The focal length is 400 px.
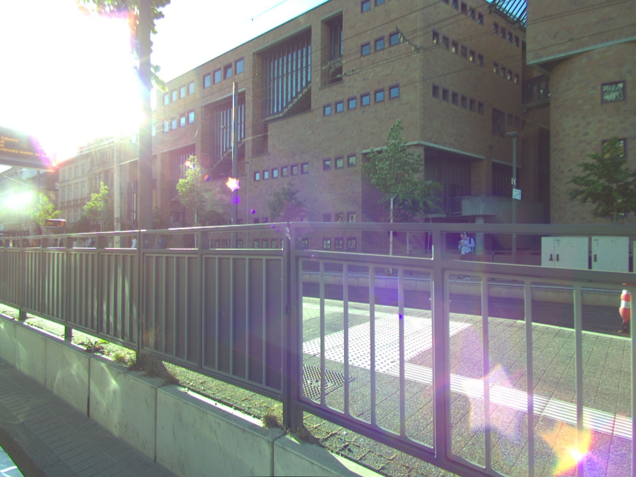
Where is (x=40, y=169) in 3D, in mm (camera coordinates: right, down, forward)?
(-6400, -1533, 8717)

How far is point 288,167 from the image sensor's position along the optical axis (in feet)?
116

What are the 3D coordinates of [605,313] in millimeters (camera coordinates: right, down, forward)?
(5915, 1503, 8617)

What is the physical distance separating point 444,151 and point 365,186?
6231 millimetres

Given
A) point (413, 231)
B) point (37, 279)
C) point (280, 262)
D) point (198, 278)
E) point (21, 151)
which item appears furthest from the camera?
point (413, 231)

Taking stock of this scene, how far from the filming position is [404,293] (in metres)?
11.8

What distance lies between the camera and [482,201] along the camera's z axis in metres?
29.9

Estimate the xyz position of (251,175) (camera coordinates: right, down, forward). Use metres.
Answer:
(-6.59, -5.96, 38.39)

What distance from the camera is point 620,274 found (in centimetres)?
1141

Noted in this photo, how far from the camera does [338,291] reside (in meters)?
11.8

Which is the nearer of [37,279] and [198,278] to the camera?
[37,279]

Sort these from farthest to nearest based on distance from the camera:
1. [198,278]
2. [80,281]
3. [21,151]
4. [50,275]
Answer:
[198,278], [21,151], [50,275], [80,281]

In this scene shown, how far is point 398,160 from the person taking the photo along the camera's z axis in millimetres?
14684

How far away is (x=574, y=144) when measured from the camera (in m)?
25.7

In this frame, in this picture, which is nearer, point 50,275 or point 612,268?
point 50,275

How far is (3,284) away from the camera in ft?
16.3

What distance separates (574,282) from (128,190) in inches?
2017

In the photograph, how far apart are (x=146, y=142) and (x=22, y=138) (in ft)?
24.4

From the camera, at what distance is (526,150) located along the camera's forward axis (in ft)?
129

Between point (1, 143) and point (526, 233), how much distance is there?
34.8 meters

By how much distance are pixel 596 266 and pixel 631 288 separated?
1.17m

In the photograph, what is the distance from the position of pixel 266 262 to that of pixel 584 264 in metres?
12.9

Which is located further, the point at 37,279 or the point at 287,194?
the point at 287,194
